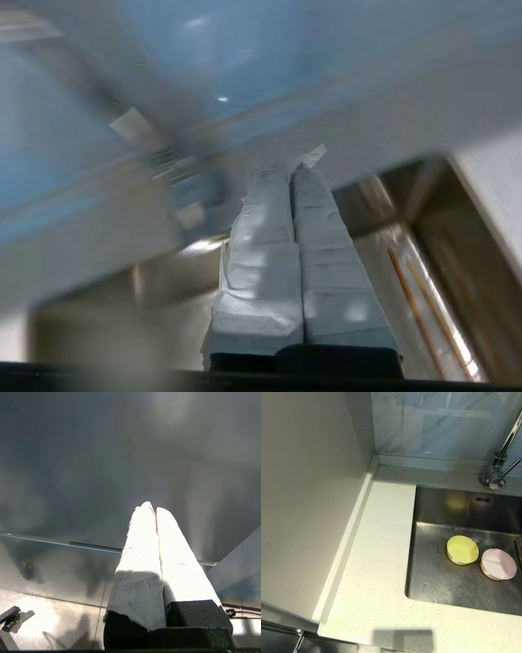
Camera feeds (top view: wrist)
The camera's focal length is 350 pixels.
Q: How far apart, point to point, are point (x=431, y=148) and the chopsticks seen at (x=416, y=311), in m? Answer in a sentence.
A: The estimated distance from the chopsticks seen at (x=416, y=311) to point (x=431, y=148) is 0.267 m.
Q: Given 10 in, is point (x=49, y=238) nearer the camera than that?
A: nope
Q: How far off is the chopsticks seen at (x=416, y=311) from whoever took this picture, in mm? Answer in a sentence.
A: The distance from the camera to the chopsticks seen at (x=416, y=311) is 508 mm.
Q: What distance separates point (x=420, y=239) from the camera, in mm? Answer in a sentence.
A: In camera coordinates, point (x=420, y=239) has a depth of 526 mm.
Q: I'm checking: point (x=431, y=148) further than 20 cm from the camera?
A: yep
